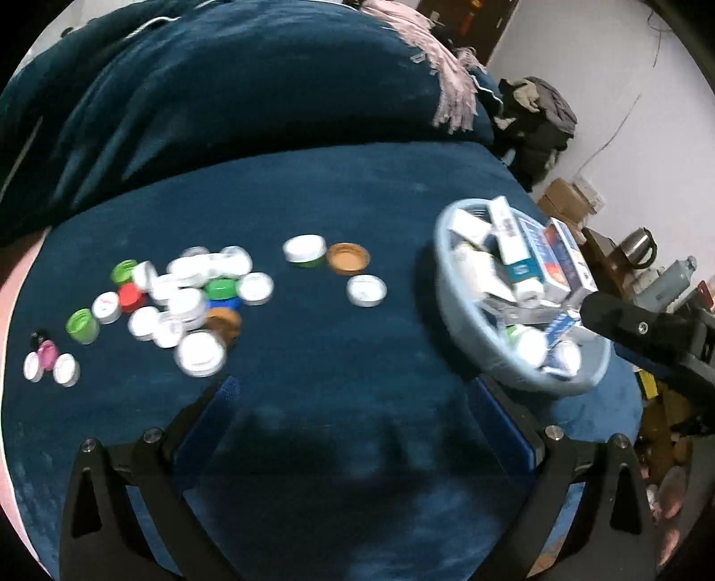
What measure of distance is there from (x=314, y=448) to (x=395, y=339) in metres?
0.121

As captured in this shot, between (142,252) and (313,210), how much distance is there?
21.9 cm

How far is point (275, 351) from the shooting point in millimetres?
218

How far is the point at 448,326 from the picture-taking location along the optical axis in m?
0.249

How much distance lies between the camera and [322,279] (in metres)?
0.273

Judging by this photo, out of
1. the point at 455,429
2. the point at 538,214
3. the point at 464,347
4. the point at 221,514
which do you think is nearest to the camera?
the point at 221,514

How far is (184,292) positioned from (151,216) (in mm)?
159

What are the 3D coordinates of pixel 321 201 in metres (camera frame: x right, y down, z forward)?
(-0.047, -0.126, 0.349)

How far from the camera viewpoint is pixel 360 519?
151 millimetres

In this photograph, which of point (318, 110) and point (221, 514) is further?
point (318, 110)

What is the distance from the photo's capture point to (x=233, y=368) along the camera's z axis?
0.201 m

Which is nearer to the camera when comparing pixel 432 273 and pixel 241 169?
pixel 432 273

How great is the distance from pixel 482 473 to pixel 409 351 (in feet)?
0.439

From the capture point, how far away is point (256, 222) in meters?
0.302

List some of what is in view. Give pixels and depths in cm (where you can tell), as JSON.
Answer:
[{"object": "white wall", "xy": [603, 90]}, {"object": "scattered plastic bottle caps", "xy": [188, 304], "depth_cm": 20.6}]

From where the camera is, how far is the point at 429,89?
438 millimetres

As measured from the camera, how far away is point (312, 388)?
207mm

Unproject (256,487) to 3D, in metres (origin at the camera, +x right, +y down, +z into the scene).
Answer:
(-0.071, 0.136, 0.151)
